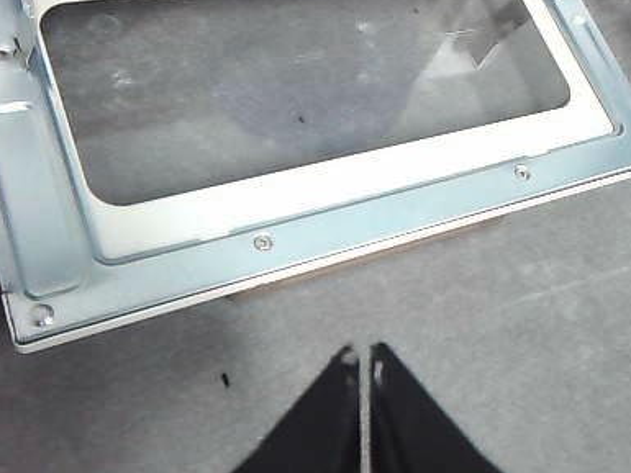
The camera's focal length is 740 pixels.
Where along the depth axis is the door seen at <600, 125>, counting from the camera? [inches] Its depth is about 13.5 inches.
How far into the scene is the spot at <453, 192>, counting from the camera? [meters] About 0.304 meters.
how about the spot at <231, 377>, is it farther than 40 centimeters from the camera No.
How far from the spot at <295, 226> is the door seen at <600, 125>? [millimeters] I get 163 millimeters.
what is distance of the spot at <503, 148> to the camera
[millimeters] It's 321 millimeters away.
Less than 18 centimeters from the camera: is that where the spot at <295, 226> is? No.
